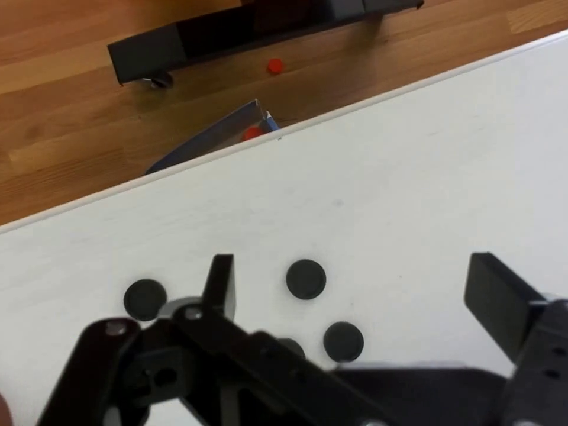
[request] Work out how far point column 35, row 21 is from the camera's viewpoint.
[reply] ~914 mm.
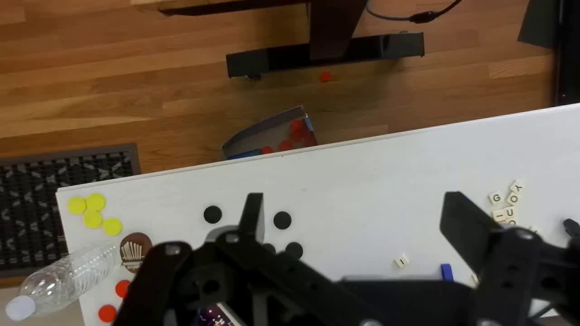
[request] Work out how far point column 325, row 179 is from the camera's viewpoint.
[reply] ~577 mm.
